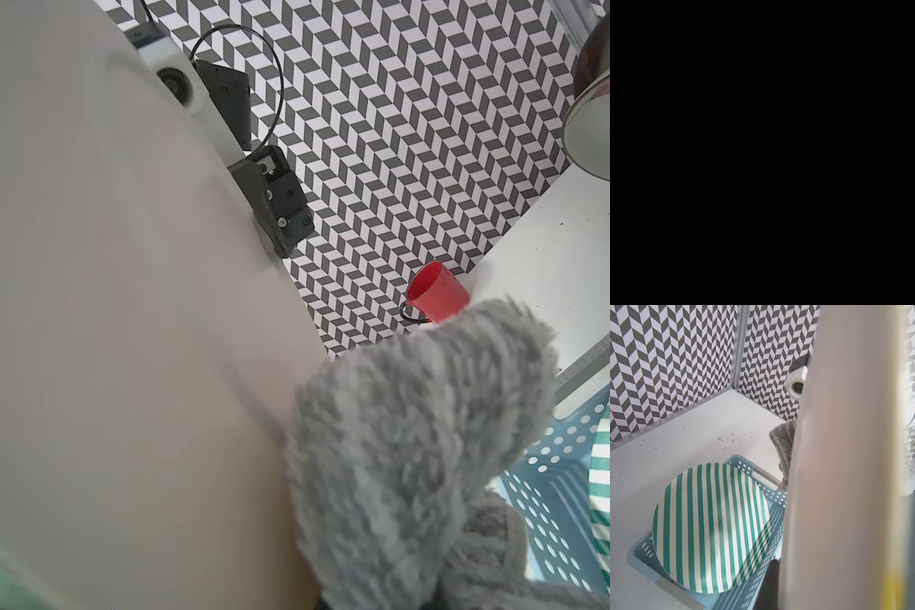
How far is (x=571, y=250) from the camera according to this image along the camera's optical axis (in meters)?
0.425

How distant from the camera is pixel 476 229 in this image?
68.4 cm

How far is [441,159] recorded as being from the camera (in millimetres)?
626

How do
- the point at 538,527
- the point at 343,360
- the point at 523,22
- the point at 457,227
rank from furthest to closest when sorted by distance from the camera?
the point at 457,227, the point at 523,22, the point at 538,527, the point at 343,360

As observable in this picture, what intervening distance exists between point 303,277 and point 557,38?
23.78 inches

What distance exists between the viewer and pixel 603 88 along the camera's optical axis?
279mm

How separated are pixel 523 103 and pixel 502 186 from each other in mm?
135

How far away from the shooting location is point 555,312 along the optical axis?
39.5cm

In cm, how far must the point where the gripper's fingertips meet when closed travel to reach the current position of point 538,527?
29.1

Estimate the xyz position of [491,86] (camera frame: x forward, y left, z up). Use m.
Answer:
(0.568, -0.330, 0.356)

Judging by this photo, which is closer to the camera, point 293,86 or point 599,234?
point 599,234

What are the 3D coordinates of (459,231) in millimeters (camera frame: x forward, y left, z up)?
(688, -331, 145)

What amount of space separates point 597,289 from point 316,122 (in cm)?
50.0

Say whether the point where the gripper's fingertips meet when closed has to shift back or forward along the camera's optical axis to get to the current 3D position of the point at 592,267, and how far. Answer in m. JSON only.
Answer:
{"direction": "forward", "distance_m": 0.285}

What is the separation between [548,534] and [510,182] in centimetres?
59.2

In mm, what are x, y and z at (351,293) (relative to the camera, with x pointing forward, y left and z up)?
(778, -115, 23)

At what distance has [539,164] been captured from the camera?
62.0cm

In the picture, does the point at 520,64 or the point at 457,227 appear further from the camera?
the point at 457,227

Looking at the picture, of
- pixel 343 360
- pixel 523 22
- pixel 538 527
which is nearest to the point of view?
pixel 343 360

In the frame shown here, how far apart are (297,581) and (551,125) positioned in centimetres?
78.4

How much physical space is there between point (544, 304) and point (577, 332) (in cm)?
7.6

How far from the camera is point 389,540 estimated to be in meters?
0.056

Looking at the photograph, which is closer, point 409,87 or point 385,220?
point 409,87

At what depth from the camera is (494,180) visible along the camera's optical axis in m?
0.638

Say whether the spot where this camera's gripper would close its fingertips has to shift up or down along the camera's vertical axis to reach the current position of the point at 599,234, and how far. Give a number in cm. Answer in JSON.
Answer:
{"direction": "up", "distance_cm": 13.8}

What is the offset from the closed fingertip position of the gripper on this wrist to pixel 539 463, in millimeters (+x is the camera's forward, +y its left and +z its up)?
(212, -218, -93)

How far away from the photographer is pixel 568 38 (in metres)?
0.532
